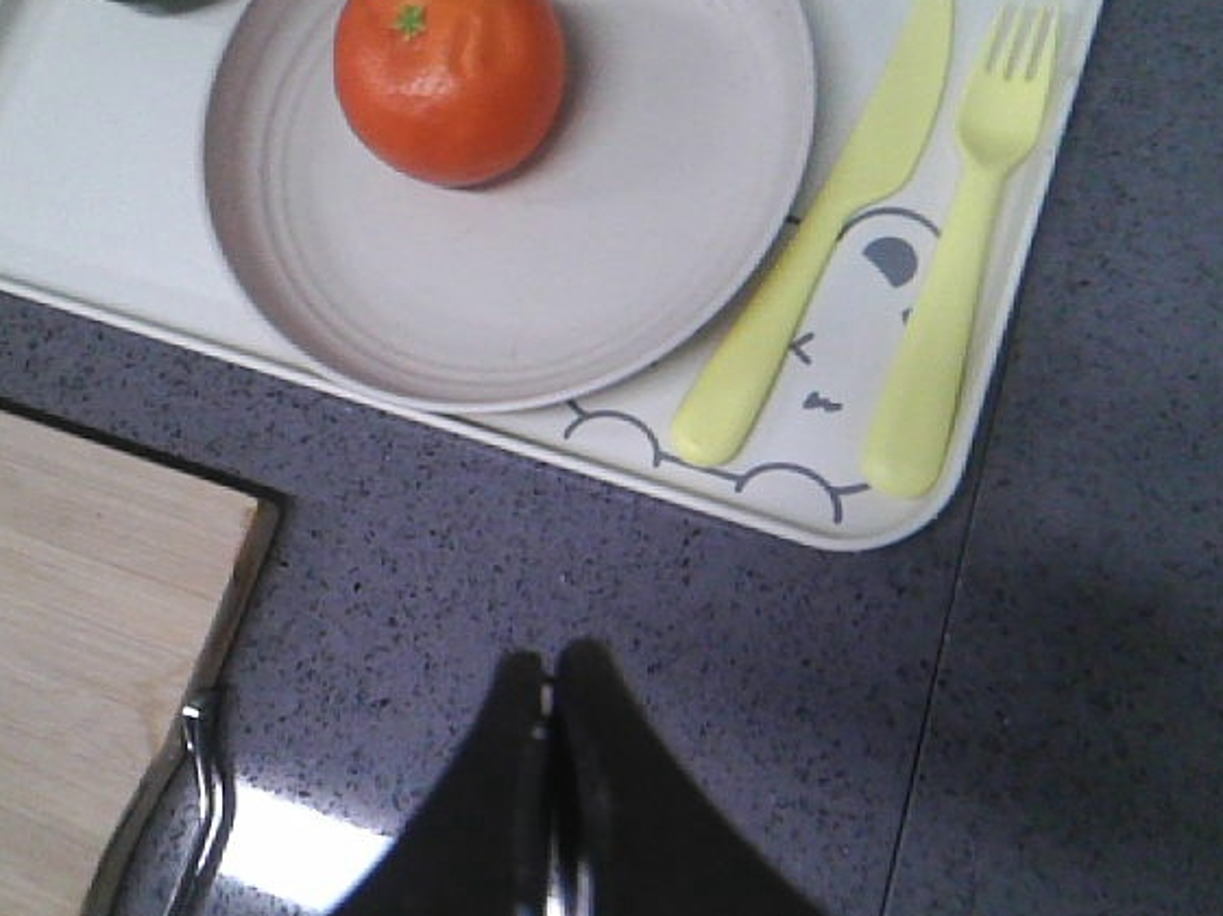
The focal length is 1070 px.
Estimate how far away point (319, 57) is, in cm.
38.2
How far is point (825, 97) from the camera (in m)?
0.348
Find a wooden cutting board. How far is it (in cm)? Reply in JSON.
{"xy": [9, 659], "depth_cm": 33.8}
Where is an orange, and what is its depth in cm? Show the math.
Pixel: (450, 59)
Opposite edges: (334, 64), (565, 64)
Apparent size = 565 - 334 = 231 px
True size ≈ 7.0 cm
Distance = focal length × true size / apparent size = 1070 × 7.0 / 231 = 32.4 cm
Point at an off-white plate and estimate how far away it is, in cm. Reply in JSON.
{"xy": [576, 264], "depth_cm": 35.0}
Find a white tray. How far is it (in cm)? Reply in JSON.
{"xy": [55, 199], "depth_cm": 39.3}
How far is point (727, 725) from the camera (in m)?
0.310
